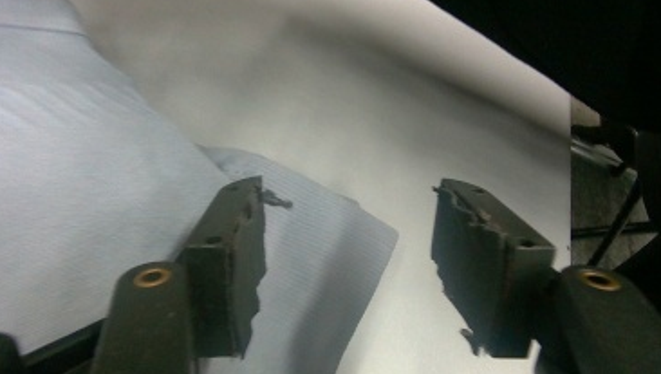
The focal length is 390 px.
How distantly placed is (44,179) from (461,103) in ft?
0.66

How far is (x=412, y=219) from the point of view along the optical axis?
0.578ft

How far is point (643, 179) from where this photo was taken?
0.763 feet

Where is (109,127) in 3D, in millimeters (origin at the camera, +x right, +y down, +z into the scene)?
(-87, -24, 150)

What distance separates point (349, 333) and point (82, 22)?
18.8 centimetres

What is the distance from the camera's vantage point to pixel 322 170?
0.581 feet

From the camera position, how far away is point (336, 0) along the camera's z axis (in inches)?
9.51

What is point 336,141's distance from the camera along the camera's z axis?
0.19m

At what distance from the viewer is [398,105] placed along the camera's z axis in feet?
0.69

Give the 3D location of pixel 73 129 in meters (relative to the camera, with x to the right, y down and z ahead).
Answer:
(-0.098, -0.022, 0.145)

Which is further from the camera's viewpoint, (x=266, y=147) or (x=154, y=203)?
(x=266, y=147)

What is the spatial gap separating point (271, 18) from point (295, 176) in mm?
107

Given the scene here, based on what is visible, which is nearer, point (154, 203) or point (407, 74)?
point (154, 203)

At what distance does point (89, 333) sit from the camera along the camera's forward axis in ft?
0.21

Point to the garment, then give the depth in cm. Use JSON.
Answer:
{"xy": [67, 205], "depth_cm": 13.1}

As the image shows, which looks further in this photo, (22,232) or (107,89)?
(107,89)

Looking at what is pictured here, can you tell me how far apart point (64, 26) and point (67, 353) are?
0.570 feet

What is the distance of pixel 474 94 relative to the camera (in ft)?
0.74
